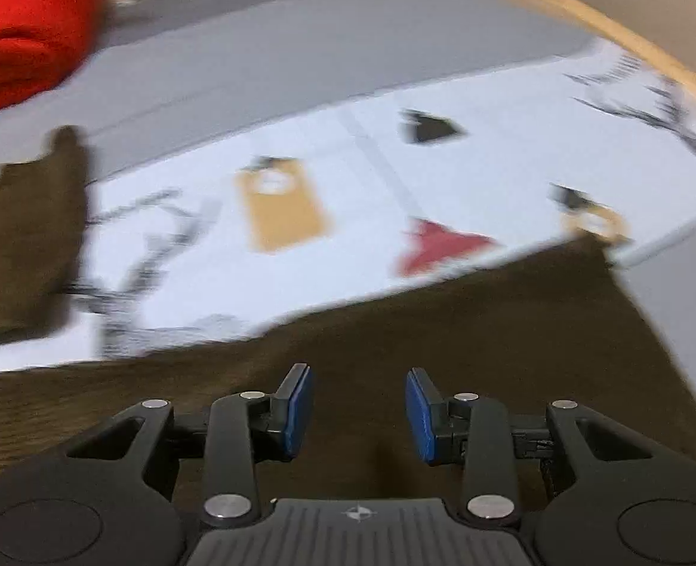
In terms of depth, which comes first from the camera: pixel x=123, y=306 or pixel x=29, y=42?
pixel x=123, y=306

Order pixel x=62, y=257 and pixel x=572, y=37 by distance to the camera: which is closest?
pixel x=62, y=257

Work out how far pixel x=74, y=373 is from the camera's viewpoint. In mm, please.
278

